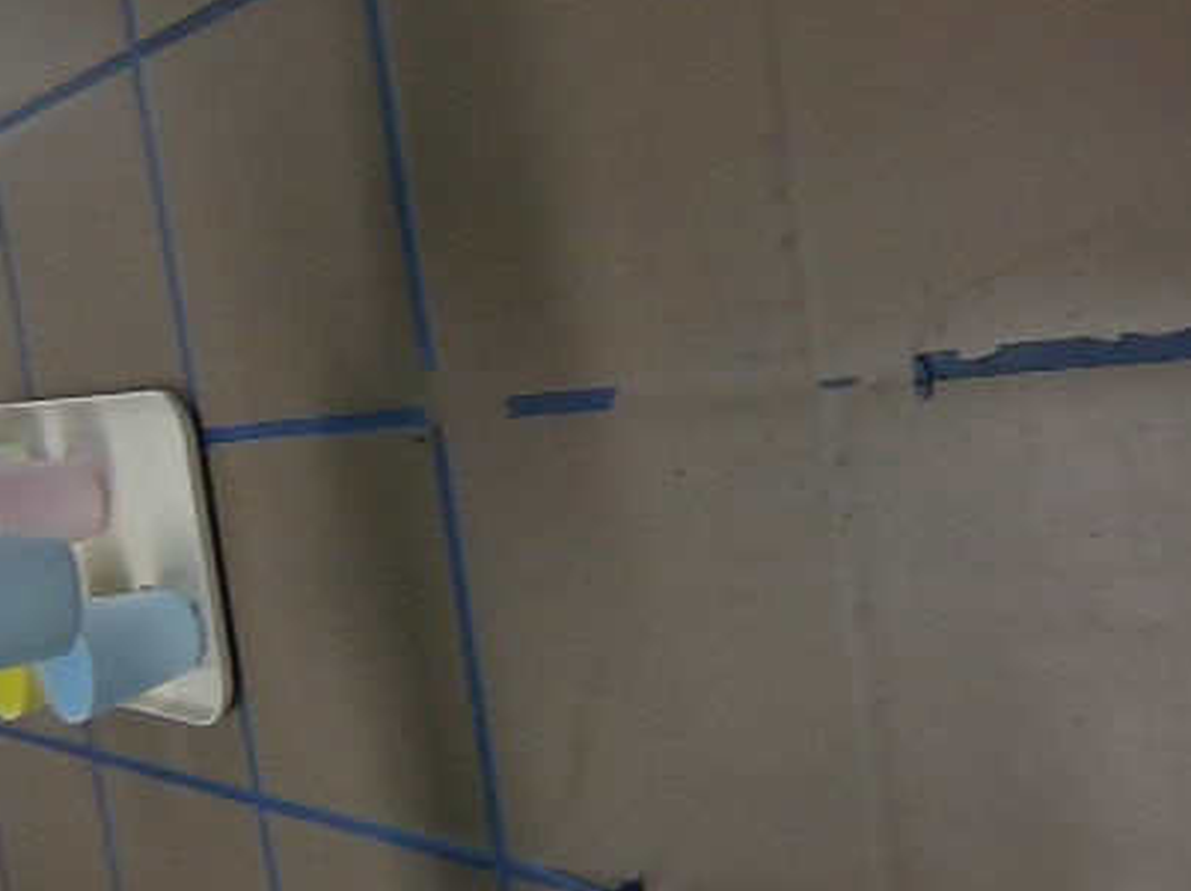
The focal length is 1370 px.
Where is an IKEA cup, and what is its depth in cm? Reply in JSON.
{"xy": [141, 643], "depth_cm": 87.0}
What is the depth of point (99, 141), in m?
0.859
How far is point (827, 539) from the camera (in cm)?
52.9
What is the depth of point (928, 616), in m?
0.504
